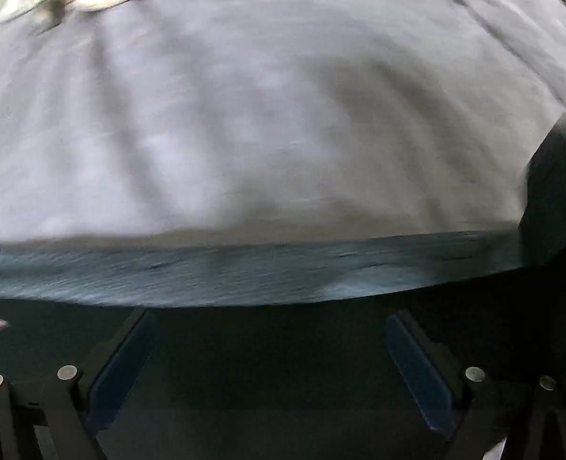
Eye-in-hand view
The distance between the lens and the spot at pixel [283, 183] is 198 millimeters.
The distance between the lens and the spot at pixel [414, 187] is 206 millimeters.
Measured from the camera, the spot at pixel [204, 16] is 266 millimeters away.
